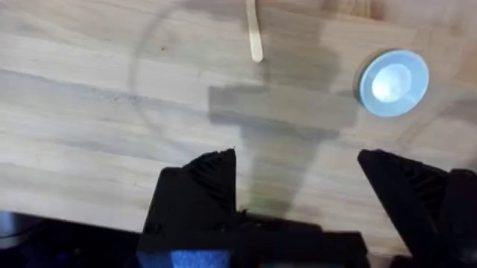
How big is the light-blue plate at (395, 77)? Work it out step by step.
Real size: about 8.0 cm
Opposite edges: (359, 83), (428, 83)
Size in pixels = 428 - 359 = 69 px
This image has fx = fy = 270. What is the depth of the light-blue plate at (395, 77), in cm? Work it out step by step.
Depth = focal length * real size / size in pixels = 270 * 8.0 / 69 = 31.3 cm
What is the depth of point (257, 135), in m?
0.365
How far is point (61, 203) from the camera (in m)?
0.414
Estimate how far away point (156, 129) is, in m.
0.367
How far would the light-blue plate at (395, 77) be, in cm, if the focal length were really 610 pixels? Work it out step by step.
Depth = focal length * real size / size in pixels = 610 * 8.0 / 69 = 70.7 cm
